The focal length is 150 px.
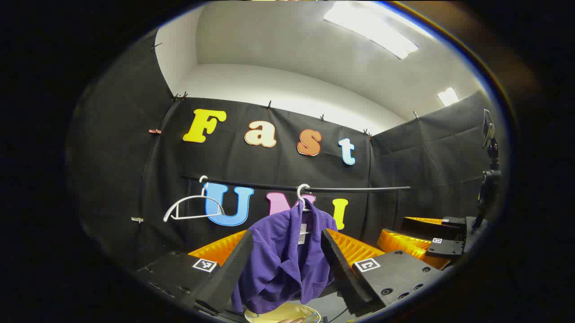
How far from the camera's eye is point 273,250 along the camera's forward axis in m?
0.351

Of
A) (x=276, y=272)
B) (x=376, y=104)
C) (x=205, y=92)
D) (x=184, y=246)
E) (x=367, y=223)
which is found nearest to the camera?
(x=276, y=272)

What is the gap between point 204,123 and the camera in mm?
932

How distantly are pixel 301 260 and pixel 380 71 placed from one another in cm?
247.1

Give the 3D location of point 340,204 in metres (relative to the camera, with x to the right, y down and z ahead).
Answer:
(0.415, 0.353, 1.022)

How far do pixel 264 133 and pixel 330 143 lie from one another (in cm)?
56.5

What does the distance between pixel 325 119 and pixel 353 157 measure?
19.63 inches

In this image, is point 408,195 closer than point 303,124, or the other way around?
point 408,195

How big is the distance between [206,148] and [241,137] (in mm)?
277

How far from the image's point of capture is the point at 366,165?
1.217 m

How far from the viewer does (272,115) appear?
1153mm

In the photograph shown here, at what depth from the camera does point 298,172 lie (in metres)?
1.032

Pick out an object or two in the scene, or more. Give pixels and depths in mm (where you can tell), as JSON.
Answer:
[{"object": "empty white hanger", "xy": [191, 211]}, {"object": "pale yellow hamper", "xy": [283, 313]}, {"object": "black rail", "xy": [359, 189], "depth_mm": 432}]

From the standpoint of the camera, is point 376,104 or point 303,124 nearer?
point 303,124

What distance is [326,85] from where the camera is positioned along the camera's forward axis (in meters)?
1.997

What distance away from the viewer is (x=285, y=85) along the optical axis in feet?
5.875

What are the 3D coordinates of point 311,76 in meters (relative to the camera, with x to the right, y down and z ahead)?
(0.418, -1.713, 2.021)

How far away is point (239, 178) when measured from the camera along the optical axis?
892mm
